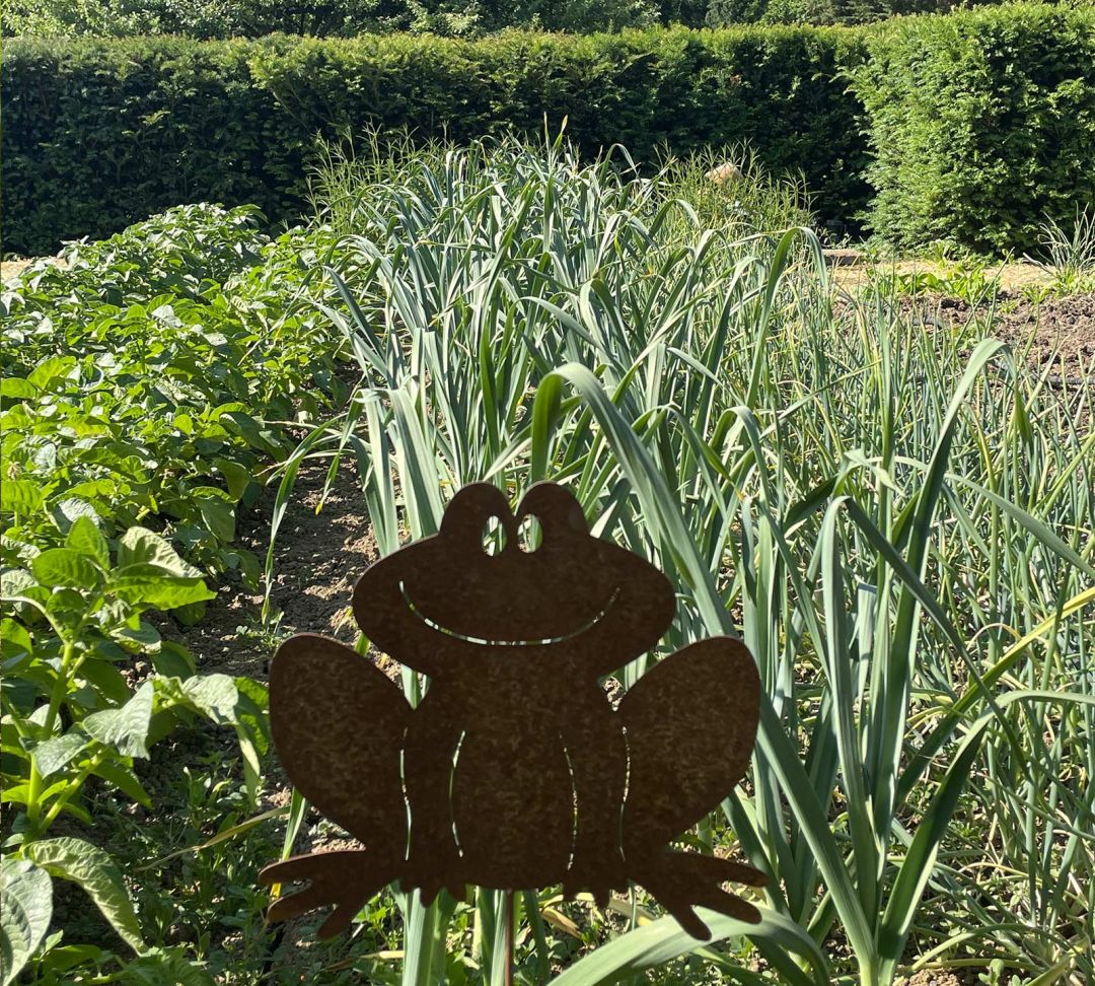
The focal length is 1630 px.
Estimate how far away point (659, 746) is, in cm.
99.6
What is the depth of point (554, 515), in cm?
96.7
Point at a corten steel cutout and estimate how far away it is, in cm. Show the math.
Position in the image: (515, 724)
Opposite edges: (274, 724), (755, 724)
Apparent size = 755 - 274 = 481 px
True size ~ 29.5 cm
Distance = focal length * true size / apparent size = 1630 * 29.5 / 481 = 100.0 cm
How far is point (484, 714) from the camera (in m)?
0.994
